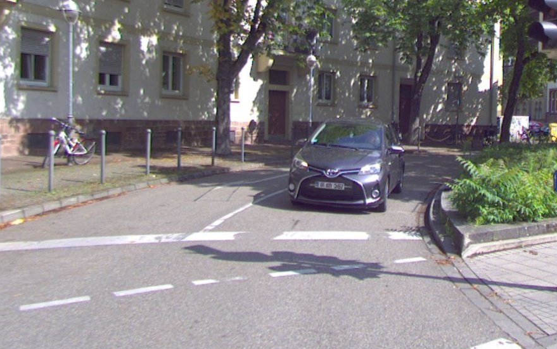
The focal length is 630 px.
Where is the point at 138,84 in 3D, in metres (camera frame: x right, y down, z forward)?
(-4.71, -3.02, 22.43)

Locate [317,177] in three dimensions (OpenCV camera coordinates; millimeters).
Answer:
(641, 57, 10162)

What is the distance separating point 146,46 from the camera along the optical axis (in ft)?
74.3

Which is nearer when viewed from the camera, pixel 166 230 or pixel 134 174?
pixel 166 230

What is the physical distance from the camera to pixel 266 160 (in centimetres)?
1926

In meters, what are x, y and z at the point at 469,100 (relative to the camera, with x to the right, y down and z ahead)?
(11.48, -4.25, 36.55)

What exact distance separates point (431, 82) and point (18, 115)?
23.5m

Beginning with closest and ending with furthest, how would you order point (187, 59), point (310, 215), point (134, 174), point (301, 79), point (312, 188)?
point (310, 215) → point (312, 188) → point (134, 174) → point (187, 59) → point (301, 79)

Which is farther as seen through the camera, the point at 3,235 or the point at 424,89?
the point at 424,89

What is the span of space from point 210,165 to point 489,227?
10657 mm

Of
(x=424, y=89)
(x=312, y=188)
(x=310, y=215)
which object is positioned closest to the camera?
(x=310, y=215)

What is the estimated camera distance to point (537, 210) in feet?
26.9

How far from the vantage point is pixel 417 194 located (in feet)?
40.2

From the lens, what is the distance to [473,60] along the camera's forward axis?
3644cm

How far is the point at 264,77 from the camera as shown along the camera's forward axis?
27890mm

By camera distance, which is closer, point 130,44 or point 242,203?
point 242,203

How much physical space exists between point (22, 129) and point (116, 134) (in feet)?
12.7

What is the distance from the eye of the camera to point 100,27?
68.0 ft

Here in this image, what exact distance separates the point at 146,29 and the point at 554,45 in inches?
743

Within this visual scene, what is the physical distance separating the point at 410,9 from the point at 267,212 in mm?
19892

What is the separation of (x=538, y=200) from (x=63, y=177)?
9.34m

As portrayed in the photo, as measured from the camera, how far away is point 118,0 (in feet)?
70.0

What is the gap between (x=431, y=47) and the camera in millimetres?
28475
